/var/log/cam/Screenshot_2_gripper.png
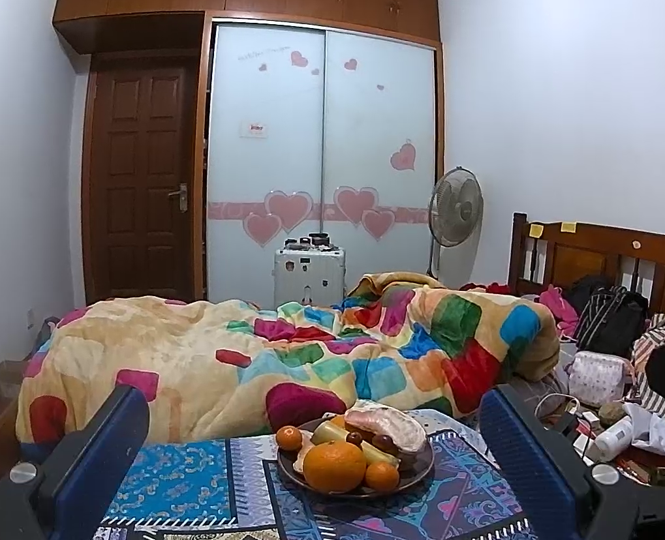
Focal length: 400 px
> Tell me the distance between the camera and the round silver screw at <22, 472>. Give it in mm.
59
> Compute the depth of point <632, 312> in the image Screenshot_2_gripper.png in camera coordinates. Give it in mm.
1029
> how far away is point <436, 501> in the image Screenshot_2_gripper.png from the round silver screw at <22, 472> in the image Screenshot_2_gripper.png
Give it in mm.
433
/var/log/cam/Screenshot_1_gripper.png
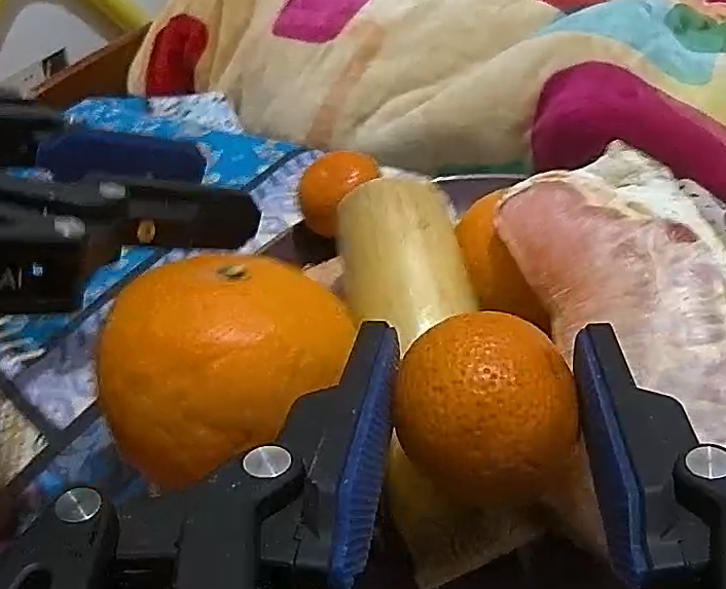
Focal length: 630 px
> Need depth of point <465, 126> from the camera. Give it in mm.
423
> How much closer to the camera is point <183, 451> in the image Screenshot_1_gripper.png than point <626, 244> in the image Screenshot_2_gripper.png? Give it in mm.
1083
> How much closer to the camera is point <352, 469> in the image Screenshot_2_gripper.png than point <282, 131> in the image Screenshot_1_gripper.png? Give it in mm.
154
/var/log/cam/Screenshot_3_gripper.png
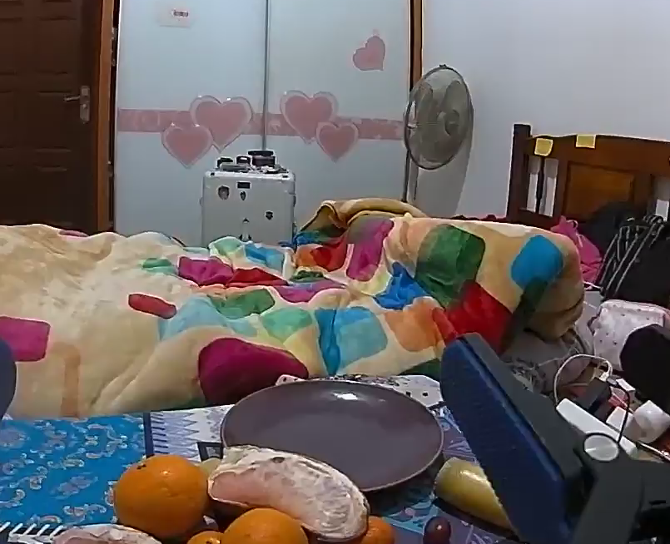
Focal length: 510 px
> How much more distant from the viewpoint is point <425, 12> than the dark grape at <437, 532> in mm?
2004
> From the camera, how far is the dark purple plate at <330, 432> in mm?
463
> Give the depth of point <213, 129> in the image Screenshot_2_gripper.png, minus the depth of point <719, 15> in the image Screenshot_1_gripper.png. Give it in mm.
1583
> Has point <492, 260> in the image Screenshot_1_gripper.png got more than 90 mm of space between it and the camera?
Yes
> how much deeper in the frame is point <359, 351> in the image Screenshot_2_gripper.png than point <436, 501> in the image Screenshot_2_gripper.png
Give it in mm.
535
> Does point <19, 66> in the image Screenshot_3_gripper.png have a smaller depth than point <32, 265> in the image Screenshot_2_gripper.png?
No
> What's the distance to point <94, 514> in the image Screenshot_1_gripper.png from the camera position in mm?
75
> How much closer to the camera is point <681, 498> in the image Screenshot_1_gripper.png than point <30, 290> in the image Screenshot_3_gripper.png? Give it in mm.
653
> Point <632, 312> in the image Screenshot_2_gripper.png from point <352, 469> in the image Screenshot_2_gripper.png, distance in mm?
1162
